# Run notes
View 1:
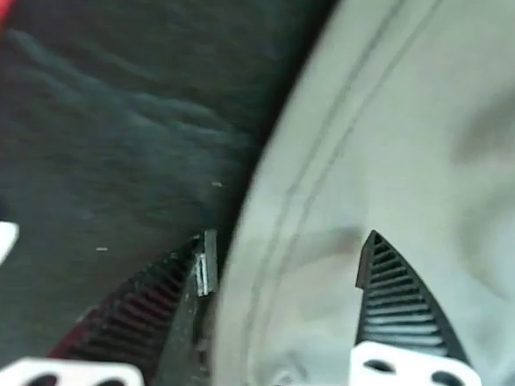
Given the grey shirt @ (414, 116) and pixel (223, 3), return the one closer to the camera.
pixel (223, 3)
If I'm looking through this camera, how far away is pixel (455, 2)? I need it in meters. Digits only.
0.115
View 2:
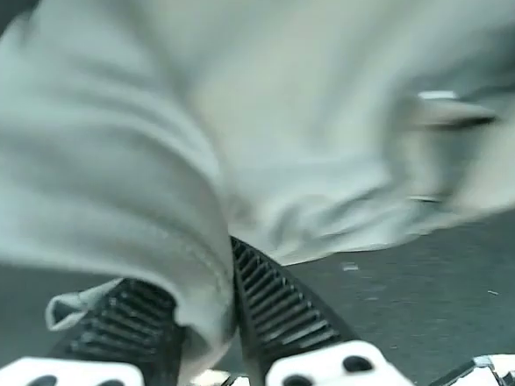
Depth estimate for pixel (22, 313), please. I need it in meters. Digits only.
0.229
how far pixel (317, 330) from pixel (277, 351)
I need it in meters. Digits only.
0.012
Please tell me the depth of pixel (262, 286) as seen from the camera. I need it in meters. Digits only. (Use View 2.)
0.116
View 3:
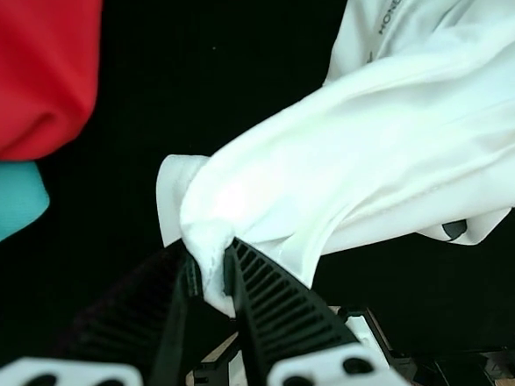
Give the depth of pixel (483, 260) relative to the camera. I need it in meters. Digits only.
0.275
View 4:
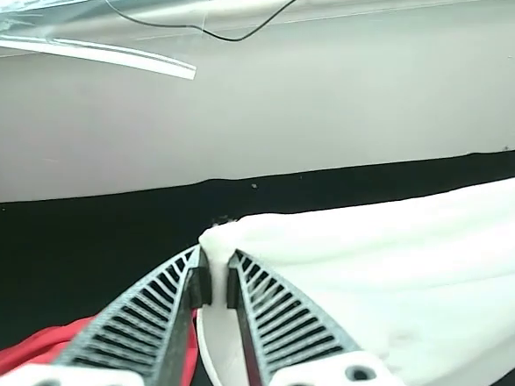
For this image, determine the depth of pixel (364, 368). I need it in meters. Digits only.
0.076
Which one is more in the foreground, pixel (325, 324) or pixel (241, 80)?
pixel (325, 324)
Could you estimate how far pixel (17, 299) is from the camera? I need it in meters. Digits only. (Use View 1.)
0.143
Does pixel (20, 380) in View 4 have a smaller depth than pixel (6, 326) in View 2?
yes
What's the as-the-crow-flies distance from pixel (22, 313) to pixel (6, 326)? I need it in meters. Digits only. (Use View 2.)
0.017
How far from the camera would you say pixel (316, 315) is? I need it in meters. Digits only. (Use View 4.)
0.092
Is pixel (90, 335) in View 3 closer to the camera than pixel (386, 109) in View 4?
yes
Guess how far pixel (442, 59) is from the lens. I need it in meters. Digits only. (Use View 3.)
0.154
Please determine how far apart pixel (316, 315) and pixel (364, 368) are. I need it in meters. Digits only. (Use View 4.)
0.018
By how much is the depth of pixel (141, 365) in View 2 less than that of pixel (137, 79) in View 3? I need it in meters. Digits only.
0.106
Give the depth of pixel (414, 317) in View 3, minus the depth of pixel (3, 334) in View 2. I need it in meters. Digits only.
0.061
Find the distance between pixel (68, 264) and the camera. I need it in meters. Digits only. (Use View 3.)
0.240
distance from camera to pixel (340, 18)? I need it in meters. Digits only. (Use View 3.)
0.182
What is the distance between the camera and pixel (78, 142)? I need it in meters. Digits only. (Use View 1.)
0.121
